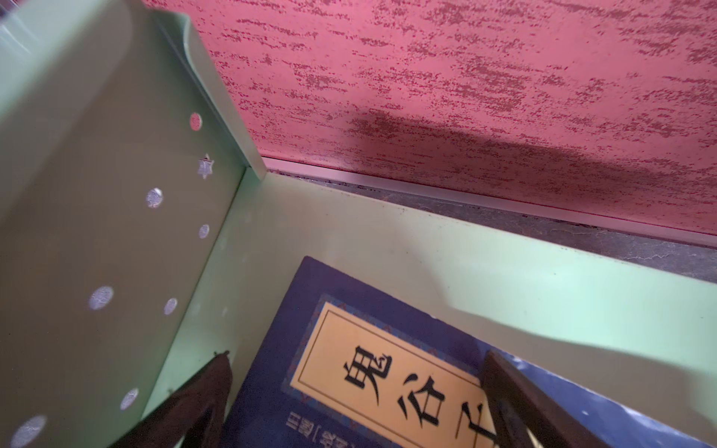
[INFO] the yellow label left-right relation to gripper: Right.
[INFO] depth of the yellow label: 9.7 centimeters.
[INFO] Cam view up-or-down from the gripper's centerline for the yellow label: Down.
[INFO] sideways move to the blue book: 0.3 centimeters right.
[INFO] vertical end effector jog to the blue book in wrist frame: 0.6 centimeters down.
